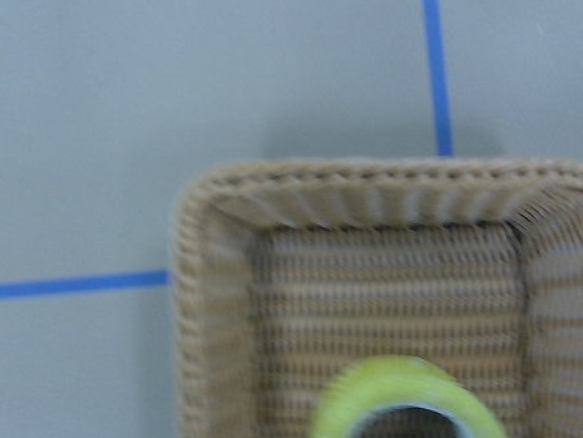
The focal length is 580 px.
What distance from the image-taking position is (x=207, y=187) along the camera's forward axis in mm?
314

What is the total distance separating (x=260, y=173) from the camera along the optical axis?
31.4 cm

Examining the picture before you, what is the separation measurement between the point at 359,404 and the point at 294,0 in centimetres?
25.2

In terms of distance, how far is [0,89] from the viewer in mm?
380

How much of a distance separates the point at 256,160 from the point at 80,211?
0.120 meters

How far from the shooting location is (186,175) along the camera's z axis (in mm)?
378

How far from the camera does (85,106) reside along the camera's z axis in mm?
379

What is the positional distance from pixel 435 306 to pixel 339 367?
0.237 feet

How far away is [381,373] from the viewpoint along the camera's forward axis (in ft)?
1.109

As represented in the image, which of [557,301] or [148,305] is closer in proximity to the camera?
[557,301]

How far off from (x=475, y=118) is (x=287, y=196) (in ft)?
0.460

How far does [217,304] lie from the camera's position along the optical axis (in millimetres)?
334

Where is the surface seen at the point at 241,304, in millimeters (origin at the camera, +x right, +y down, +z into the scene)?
(-31, 53, 362)

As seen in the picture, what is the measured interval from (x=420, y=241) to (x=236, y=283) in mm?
120

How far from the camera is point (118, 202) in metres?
0.379

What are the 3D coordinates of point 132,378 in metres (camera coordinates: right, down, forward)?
(-0.105, 0.105, 0.382)

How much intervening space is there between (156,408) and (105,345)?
53mm

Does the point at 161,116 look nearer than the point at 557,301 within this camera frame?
No

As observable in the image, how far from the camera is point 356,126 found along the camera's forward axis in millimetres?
375

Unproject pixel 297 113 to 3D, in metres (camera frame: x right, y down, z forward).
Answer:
(0.004, -0.068, 0.376)
